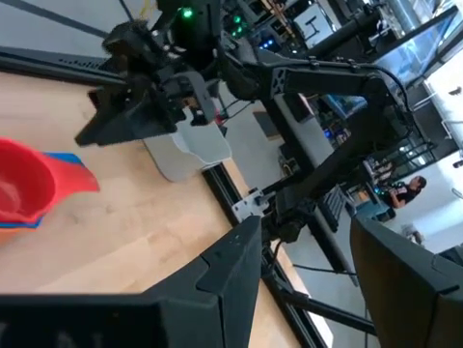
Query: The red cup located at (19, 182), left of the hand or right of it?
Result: Left
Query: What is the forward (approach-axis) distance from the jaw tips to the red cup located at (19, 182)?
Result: ~6.5 inches
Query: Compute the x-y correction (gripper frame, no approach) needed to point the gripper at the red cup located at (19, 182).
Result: Left: 9.6 inches; down: 1.8 inches
